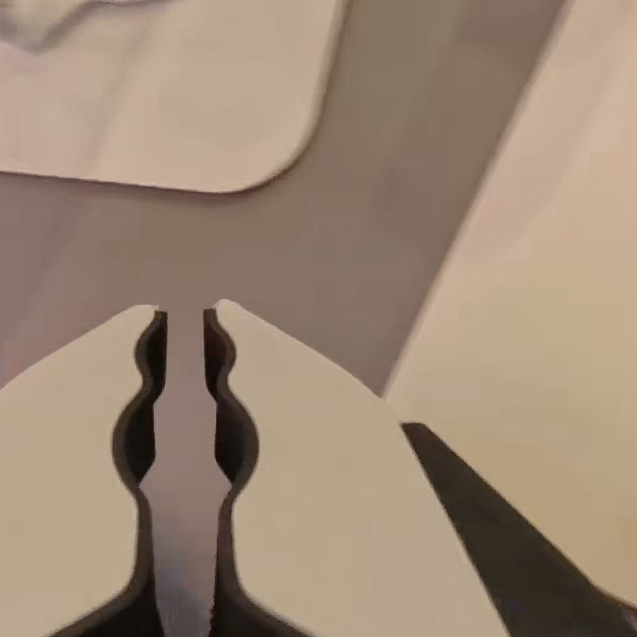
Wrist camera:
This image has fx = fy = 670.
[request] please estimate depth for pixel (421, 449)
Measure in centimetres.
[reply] roughly 9.3 cm
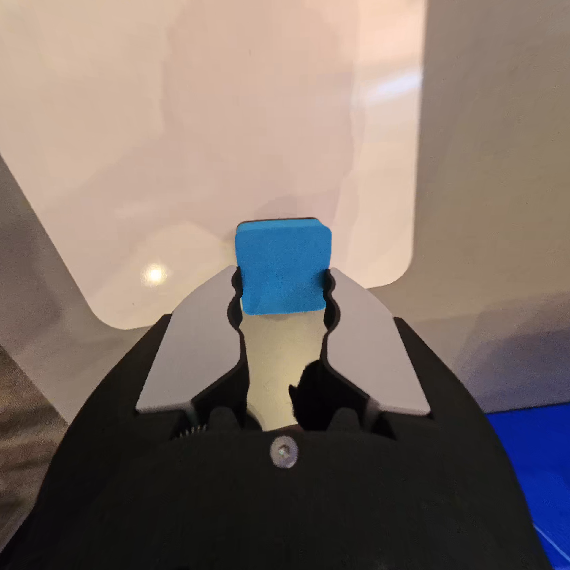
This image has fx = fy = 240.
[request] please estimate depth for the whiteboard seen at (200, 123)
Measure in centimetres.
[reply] roughly 13.0 cm
